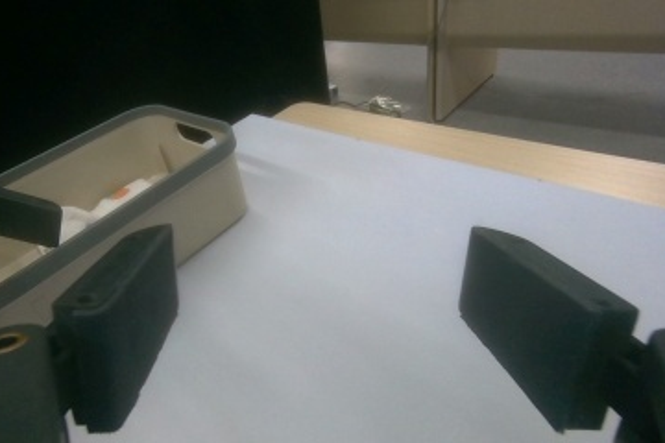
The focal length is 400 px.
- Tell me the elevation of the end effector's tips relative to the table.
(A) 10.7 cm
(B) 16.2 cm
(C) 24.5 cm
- (B)
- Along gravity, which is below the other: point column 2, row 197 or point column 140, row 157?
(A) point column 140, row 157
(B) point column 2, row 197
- (A)
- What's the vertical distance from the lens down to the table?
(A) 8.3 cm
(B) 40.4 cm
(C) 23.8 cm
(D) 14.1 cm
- (C)
